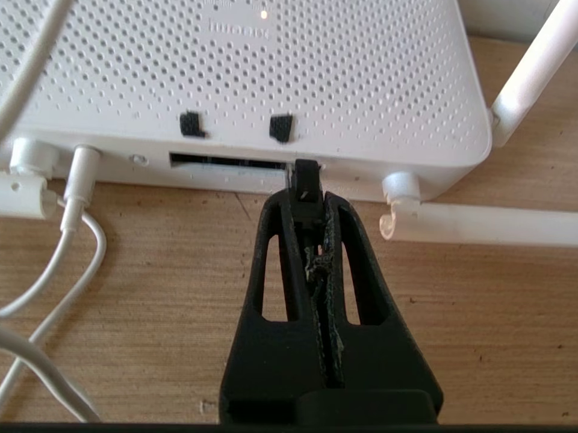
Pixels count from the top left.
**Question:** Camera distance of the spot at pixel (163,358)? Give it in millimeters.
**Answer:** 140 mm.

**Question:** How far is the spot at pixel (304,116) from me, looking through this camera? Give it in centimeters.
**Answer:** 14.9 cm.

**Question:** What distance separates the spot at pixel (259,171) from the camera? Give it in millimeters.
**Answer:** 158 mm.

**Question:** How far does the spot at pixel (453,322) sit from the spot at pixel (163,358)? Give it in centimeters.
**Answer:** 11.8 cm.

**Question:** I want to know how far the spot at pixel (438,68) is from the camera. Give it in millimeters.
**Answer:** 172 mm.

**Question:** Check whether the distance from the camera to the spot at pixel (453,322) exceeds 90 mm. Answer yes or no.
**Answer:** Yes.

